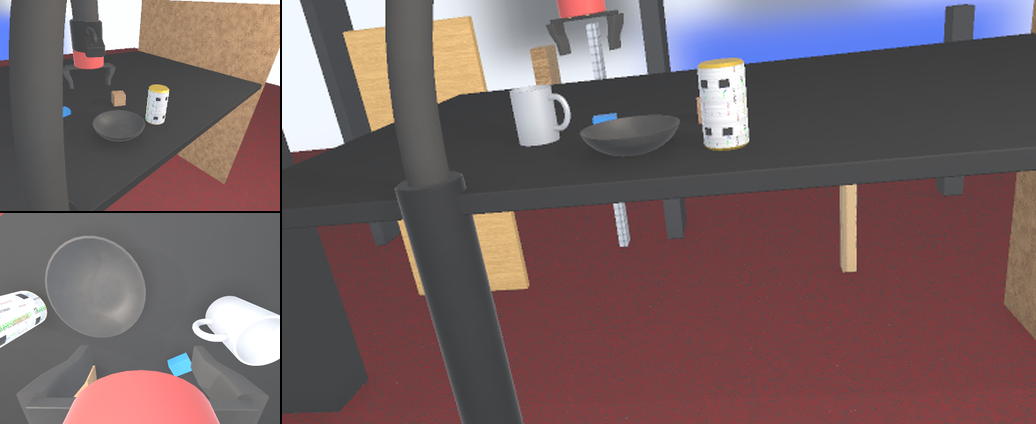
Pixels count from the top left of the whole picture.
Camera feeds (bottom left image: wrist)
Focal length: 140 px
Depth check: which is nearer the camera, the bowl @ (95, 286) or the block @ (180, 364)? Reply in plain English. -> Measured from the camera, the closer of the bowl @ (95, 286) and the block @ (180, 364) is the bowl.
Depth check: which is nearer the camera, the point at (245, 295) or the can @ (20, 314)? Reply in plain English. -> Measured from the camera, the closer of the point at (245, 295) and the can @ (20, 314) is the can @ (20, 314).
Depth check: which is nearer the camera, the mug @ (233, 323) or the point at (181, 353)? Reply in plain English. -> Measured from the camera, the closer of the mug @ (233, 323) and the point at (181, 353) is the mug @ (233, 323).
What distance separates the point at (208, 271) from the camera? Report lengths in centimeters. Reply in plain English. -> The point at (208, 271) has a depth from the camera of 23.4 cm.
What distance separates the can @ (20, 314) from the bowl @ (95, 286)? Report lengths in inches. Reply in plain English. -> As the crow flies, the can @ (20, 314) to the bowl @ (95, 286) is 4.6 in.
